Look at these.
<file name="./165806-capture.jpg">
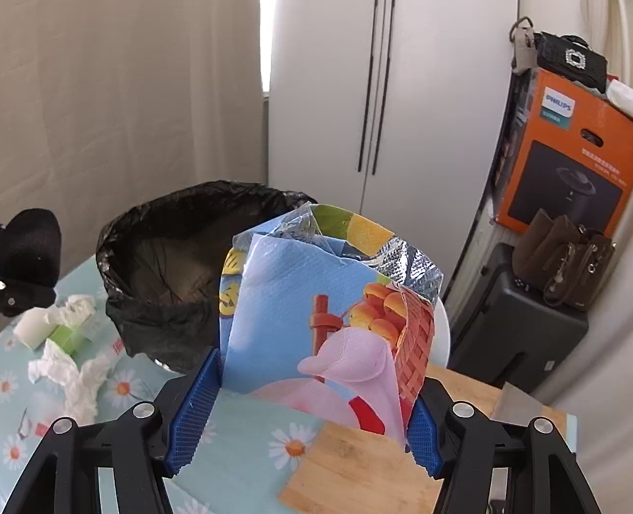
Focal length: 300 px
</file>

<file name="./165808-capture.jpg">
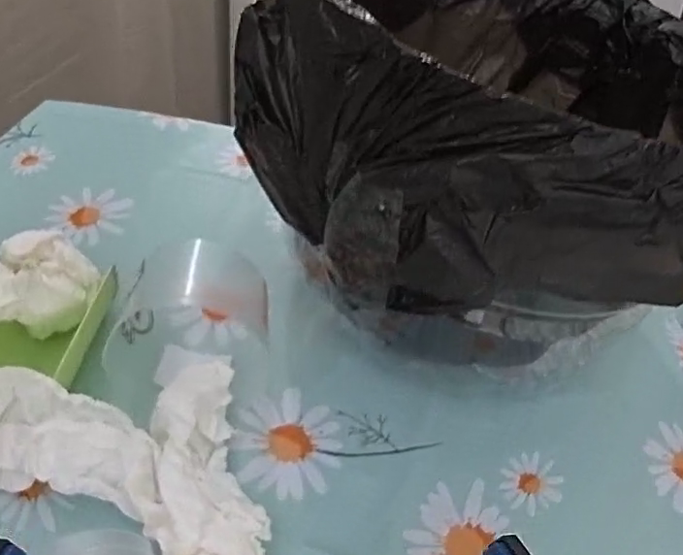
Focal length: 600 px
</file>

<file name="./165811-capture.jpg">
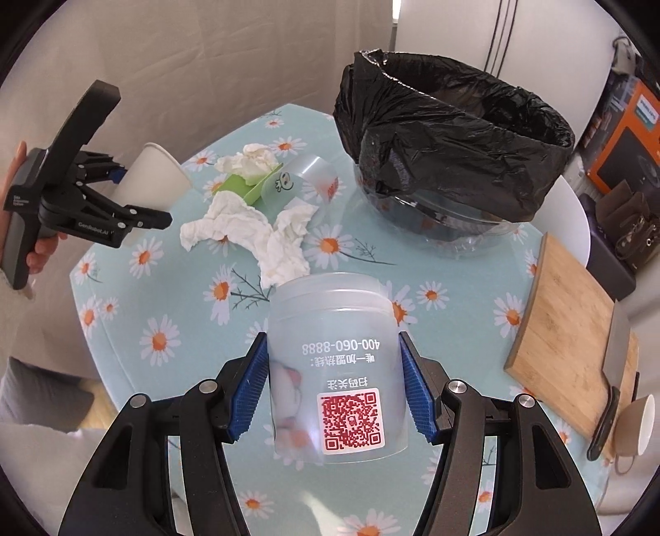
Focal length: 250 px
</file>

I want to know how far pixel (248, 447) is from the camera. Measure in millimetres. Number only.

189

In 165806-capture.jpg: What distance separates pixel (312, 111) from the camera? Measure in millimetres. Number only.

1194

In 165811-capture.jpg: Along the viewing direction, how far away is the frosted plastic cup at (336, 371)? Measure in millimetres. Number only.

91

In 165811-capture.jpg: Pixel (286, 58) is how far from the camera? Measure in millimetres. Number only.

570

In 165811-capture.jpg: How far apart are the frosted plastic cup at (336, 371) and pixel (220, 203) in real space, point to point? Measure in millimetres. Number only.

253

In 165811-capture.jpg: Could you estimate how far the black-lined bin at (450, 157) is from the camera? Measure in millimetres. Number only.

153

